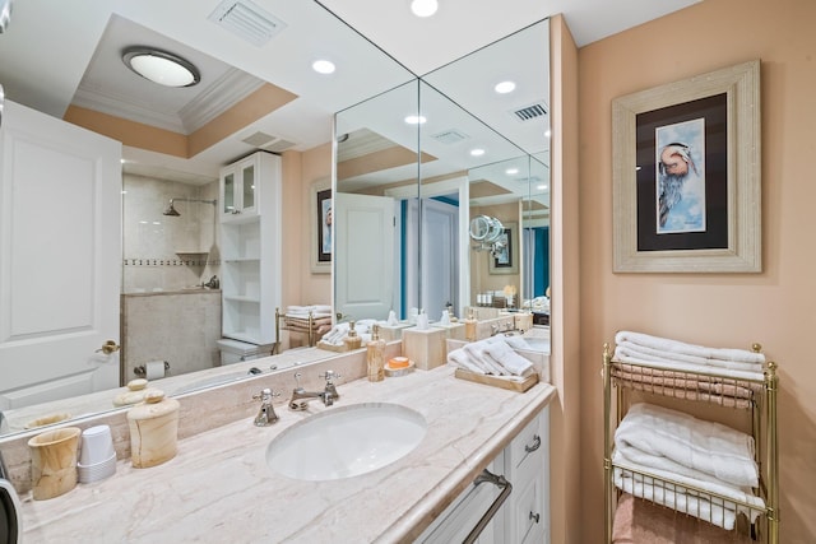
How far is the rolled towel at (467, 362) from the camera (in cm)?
150.0
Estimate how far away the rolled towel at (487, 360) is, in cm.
145.8
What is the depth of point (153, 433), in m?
0.815
